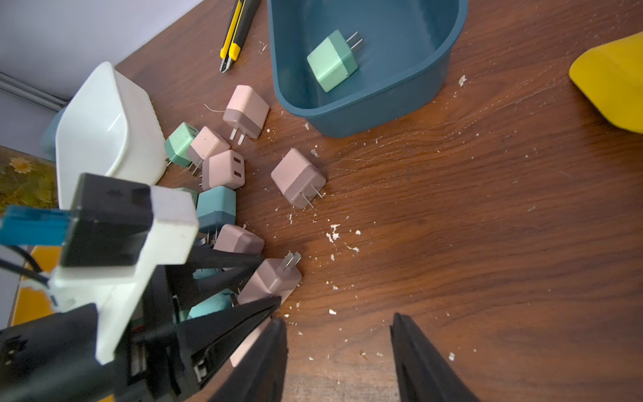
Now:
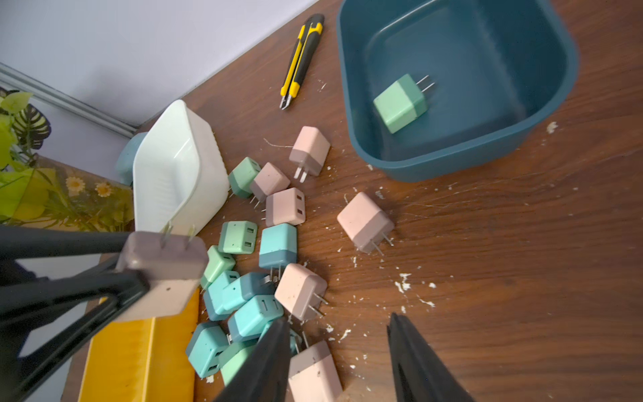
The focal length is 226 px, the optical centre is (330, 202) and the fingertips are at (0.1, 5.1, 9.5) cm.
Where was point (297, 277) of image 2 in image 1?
[231, 236]
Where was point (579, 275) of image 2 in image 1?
[475, 209]
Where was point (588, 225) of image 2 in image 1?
[485, 166]
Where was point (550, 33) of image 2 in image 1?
out of view
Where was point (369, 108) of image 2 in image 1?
[304, 66]
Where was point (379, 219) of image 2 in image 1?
[308, 172]
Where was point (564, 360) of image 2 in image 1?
[459, 282]
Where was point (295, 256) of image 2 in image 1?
[234, 218]
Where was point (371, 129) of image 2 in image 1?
[305, 87]
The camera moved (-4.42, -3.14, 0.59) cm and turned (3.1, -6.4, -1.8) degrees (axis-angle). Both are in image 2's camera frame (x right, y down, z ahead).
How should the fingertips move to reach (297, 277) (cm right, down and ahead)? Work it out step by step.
Match in image 1: (231, 236)
Lens distortion: small
Without the rotation = (231, 236) rotated by (-3.1, 6.4, 1.8) degrees = (258, 244)
Parallax in x = 258 - 297 = -39 px
Pixels from centre = 258 - 330 = -72 px
Depth = (focal length × move right - pixels from centre × move ahead) / parallax = (226 × (-4.42) - (-72) × 0.59) / (-39) = (-998.92 - (-42.48)) / (-39) = -956.44 / (-39) = 24.5 cm
Right of the camera ≈ -3.6 cm
Down from the camera ≈ 7.7 cm
Offset = (right, down, depth) - fingertips = (-3.6, 7.7, 24.5) - (0.1, 5.1, 9.5) = (-3.7, 2.6, 15.0) cm
Is that point where the fingertips would close? no
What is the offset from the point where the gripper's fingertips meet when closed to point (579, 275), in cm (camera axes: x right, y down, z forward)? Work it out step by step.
Match in image 1: (475, 209)
Lens distortion: small
Without the rotation = (475, 209) rotated by (-3.1, 6.4, 1.8) degrees = (514, 228)
Parallax in x = 514 - 579 = -65 px
Pixels from centre = 514 - 330 = 184 px
Depth = (focal length × move right - pixels from centre × move ahead) / parallax = (226 × (-4.42) - 184 × 0.59) / (-65) = (-998.92 - 108.56) / (-65) = -1107.48 / (-65) = 17.0 cm
Right of the camera ≈ 18.9 cm
Down from the camera ≈ 5.3 cm
Offset = (right, down, depth) - fingertips = (18.9, 5.3, 17.0) - (0.1, 5.1, 9.5) = (18.8, 0.2, 7.5) cm
Is that point where the fingertips would close? no
